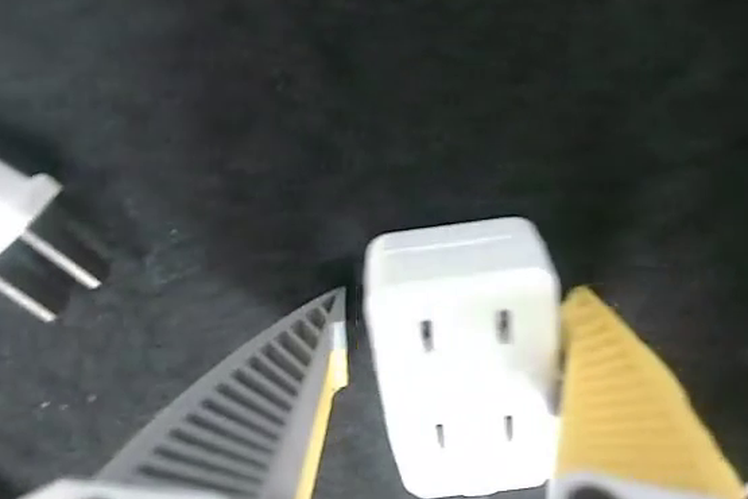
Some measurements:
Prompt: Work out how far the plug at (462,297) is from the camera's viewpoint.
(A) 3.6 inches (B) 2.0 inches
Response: A

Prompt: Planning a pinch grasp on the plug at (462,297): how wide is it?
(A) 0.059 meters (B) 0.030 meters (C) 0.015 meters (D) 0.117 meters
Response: B

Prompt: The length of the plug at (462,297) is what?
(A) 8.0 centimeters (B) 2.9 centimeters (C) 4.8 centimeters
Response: C

